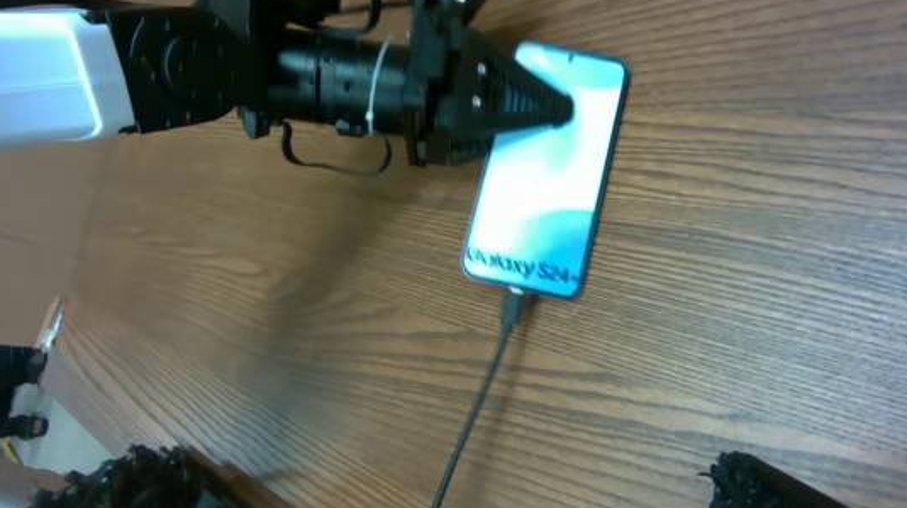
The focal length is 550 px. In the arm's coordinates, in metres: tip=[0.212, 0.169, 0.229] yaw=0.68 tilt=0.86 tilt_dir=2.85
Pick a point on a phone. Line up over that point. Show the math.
Phone: pixel (546, 168)
Spot straight below the gripper: (708, 438)
Error right in the image ≈ -0.077 m
Error up in the image ≈ 0.166 m
Image right, in the arm's axes = (cos(yaw), sin(yaw)) = (cos(0.68), sin(0.68)) = (0.778, 0.629)
Image up, in the arm's axes = (-sin(yaw), cos(yaw)) = (-0.629, 0.778)
Move = error right × image right + error up × image up = -0.077 × (0.778, 0.629) + 0.166 × (-0.629, 0.778) = (-0.164, 0.081) m
Goal = tip + move = (0.212, 0.169) + (-0.164, 0.081) = (0.048, 0.250) m
Length of the move = √((-0.164)² + 0.081²) = 0.183 m
Lined up before moving (within 0.02 m)? 0.183 ≥ 0.02, so no
